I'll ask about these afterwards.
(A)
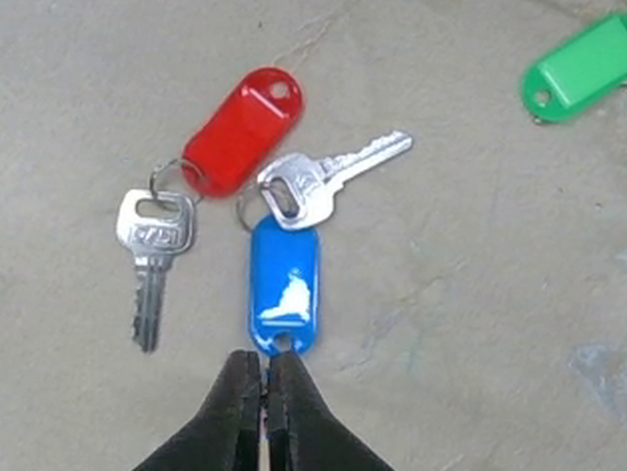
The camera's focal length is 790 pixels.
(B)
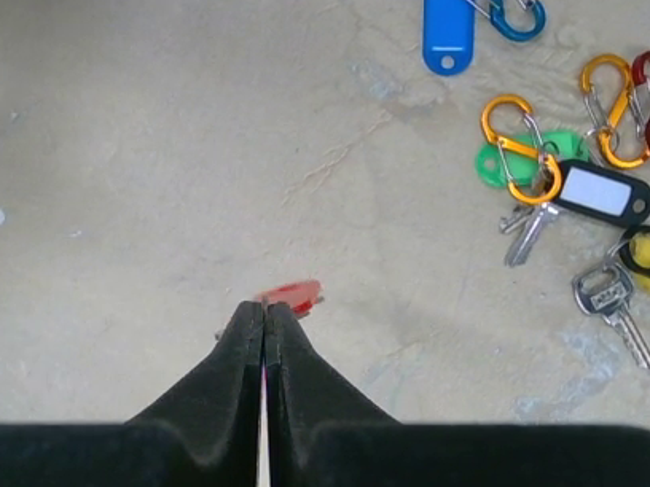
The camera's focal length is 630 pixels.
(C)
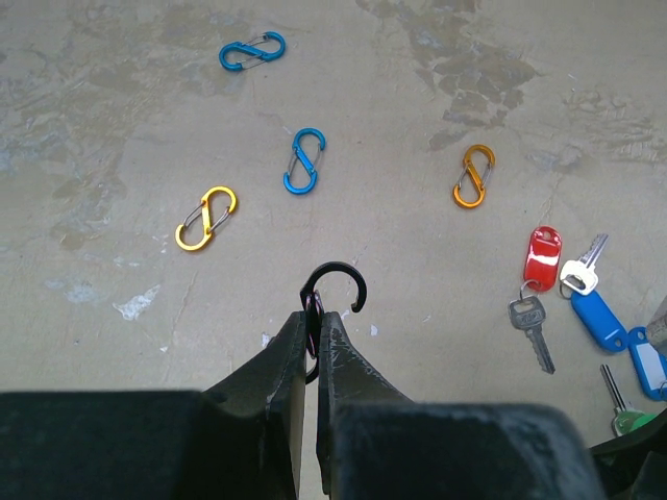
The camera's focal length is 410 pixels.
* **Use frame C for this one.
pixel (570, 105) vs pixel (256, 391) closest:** pixel (256, 391)
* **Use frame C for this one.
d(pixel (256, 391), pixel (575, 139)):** 0.33 meters
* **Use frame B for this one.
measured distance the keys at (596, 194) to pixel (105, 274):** 0.22 meters
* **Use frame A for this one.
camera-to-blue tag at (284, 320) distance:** 0.25 meters
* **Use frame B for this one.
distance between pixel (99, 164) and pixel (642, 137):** 0.24 meters
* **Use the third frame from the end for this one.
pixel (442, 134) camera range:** 0.27 meters
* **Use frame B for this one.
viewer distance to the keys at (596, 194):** 0.28 meters
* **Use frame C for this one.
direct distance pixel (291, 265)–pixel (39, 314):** 0.16 meters
